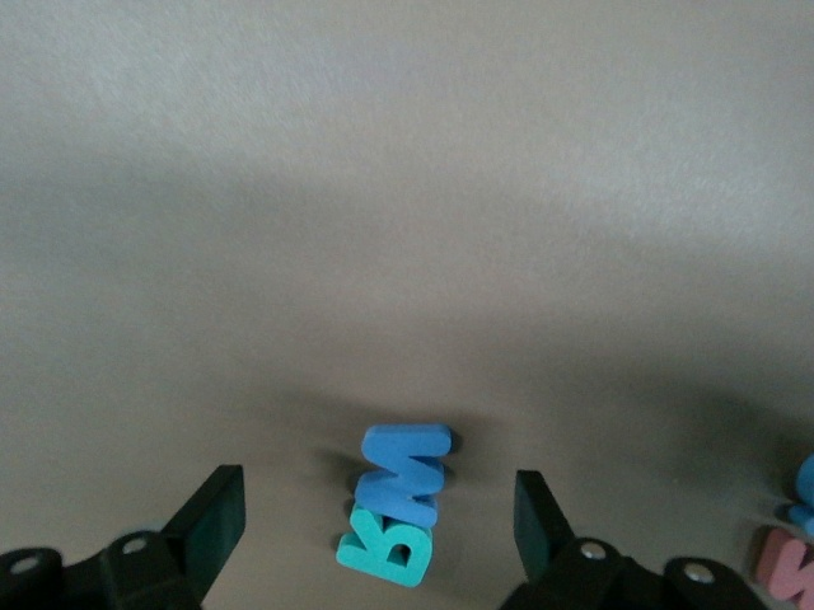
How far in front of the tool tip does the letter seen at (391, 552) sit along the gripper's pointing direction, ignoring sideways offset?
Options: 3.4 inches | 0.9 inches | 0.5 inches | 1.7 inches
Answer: 0.9 inches
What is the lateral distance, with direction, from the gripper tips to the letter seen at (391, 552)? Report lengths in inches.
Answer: Right: 0.1 inches.
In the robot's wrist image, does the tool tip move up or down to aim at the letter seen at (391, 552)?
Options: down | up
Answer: down
